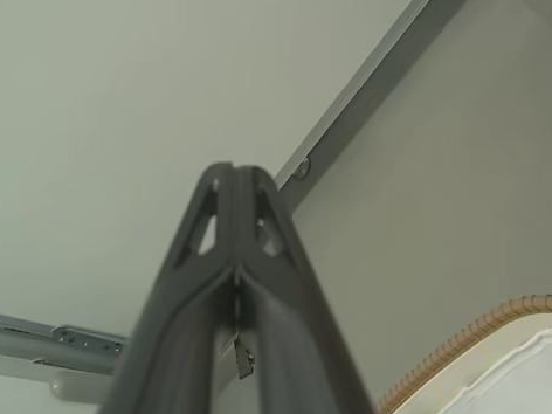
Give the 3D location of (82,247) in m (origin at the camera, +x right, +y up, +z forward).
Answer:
(-0.281, -0.060, 0.820)

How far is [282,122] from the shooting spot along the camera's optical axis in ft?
2.499

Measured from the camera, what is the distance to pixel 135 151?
0.734m

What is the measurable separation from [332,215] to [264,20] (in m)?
0.300

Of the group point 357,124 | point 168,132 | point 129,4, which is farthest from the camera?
point 357,124

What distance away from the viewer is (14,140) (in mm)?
677

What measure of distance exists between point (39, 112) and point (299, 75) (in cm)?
32.7

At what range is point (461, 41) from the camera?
711mm

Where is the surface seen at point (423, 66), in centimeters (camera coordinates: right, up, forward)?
(19.3, 18.5, 75.4)

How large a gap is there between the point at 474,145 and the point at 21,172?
21.66 inches

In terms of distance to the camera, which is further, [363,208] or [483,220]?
[363,208]

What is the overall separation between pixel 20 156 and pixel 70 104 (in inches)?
3.98

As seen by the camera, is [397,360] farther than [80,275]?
No

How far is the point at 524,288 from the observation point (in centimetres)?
56.8

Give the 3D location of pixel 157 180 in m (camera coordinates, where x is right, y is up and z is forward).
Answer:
(-0.163, 0.035, 0.774)

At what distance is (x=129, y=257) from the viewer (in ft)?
2.807

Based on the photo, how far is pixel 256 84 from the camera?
711 mm

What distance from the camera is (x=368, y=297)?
0.727 metres

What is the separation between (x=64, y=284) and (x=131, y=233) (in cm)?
14.2

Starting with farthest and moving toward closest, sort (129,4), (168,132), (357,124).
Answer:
(357,124) > (168,132) > (129,4)

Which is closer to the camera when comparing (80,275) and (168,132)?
(168,132)

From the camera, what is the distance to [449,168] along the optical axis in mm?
674

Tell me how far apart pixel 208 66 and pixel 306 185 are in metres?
0.284
